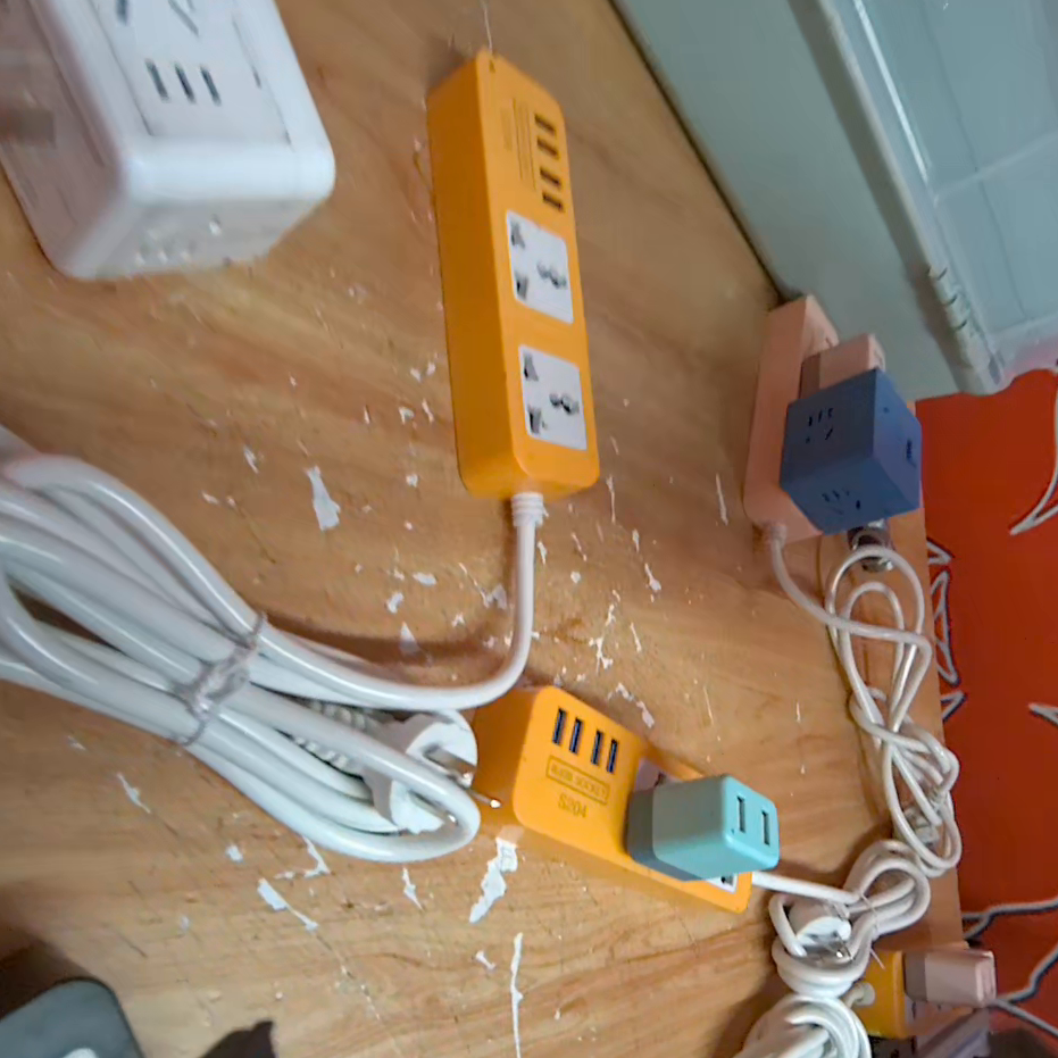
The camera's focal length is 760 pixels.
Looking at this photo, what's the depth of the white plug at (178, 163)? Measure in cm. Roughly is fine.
17 cm
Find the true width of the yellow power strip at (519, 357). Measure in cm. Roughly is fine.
6 cm
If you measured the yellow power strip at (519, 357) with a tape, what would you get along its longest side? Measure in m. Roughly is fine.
0.16 m
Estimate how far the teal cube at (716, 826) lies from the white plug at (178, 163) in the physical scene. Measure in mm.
233 mm
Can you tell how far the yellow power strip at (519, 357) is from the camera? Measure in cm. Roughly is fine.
29 cm
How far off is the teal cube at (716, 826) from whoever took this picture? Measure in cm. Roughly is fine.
27 cm
